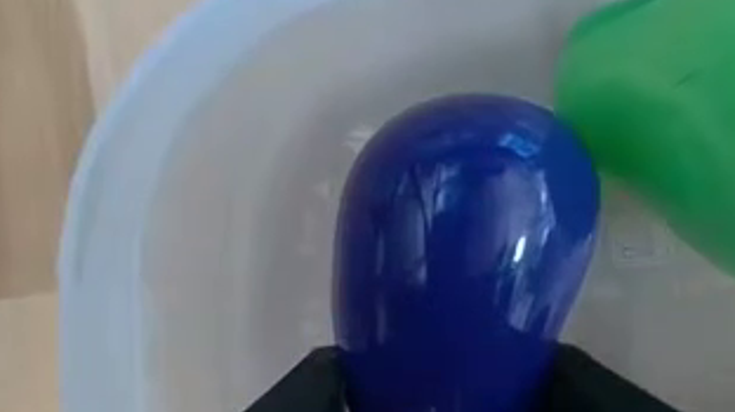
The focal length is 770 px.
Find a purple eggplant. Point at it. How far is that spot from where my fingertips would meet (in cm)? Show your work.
Where the fingertips would meet: at (451, 381), depth ≈ 10.9 cm
Purple eggplant: at (462, 271), depth ≈ 8.8 cm
Forward = object depth - fingertip depth = 8.8 - 10.9 = -2.1 cm
Right of the fingertips ≈ -0.1 cm
Down from the fingertips ≈ -1.6 cm
Total distance = √(forward² + right² + down²) = √((-2.1)² + (-0.1)² + (-1.6)²) = 2.6 cm
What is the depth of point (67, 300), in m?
0.147
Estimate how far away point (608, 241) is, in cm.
13.3
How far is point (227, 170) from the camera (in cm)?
13.6
